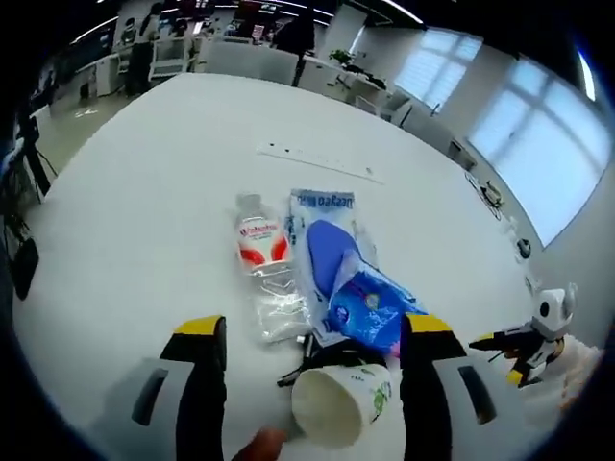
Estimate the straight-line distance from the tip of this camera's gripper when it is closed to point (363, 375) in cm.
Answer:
8.3

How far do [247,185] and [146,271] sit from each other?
0.191m

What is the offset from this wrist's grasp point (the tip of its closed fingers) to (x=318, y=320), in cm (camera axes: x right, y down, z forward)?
(0.8, 4.3, 6.6)

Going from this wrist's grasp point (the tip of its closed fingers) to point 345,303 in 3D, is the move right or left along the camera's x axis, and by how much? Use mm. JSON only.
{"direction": "right", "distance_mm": 36}

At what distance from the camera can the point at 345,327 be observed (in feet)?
0.603

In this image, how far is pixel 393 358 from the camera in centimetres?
20.6

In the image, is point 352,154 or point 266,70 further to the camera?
point 266,70

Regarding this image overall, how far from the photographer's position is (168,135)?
0.979ft

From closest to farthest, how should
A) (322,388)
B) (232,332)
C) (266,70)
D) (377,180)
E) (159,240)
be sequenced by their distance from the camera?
(322,388)
(232,332)
(159,240)
(377,180)
(266,70)

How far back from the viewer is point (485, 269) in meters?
0.442

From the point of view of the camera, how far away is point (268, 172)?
328 millimetres

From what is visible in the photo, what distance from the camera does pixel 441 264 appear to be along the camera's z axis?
0.357 meters

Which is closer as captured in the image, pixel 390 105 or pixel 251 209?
pixel 251 209

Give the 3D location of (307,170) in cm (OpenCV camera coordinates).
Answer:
(-1.0, -10.8, 37.0)

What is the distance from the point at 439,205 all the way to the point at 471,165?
2.073 metres

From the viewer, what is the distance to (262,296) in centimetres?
20.5

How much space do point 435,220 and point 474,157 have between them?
2.336 meters

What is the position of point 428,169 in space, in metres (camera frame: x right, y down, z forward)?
(0.453, -0.232, 0.689)

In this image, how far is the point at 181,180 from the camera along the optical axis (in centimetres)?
25.3

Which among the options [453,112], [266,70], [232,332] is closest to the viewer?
[232,332]

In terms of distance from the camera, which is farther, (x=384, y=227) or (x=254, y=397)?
(x=384, y=227)

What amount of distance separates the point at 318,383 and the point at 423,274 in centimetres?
27.8

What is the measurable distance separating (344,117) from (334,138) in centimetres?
23.8

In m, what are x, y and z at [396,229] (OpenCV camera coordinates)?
(0.157, 0.002, 0.363)

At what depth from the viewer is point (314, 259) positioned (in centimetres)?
24.6

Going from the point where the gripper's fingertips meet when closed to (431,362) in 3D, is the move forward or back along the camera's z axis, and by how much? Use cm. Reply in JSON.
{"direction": "back", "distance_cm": 6.8}

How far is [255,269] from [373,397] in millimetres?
147
